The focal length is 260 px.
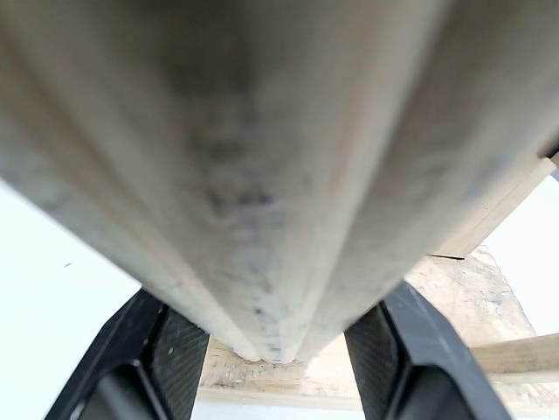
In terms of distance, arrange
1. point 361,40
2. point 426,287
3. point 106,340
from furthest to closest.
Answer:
point 426,287 → point 106,340 → point 361,40

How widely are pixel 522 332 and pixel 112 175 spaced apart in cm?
25.4

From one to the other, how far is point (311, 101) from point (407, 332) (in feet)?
0.174

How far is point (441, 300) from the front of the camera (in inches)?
7.17

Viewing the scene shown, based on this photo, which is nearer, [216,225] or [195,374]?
[216,225]

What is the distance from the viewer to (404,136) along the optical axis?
0.036 metres

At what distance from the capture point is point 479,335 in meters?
0.170

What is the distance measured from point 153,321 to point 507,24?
0.079 meters

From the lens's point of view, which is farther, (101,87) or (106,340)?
(106,340)

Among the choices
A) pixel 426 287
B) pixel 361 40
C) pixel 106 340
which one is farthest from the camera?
pixel 426 287

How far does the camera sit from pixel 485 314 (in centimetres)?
18.4

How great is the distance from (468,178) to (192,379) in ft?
0.265

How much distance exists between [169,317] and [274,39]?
0.061 meters

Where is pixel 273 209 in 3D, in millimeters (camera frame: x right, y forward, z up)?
(-1, 43, 3)

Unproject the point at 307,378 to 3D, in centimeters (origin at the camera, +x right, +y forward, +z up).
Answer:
(1.4, 12.6, -7.2)

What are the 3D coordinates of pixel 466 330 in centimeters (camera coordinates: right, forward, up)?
(12.1, 16.9, -6.6)

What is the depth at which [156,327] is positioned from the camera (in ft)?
0.204

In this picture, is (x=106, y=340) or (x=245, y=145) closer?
(x=245, y=145)

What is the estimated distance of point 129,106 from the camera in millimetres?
35

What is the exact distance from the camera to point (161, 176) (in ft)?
0.130

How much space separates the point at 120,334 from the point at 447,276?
0.221 meters

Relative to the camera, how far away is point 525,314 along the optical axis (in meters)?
0.192

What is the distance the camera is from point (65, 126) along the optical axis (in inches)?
1.42
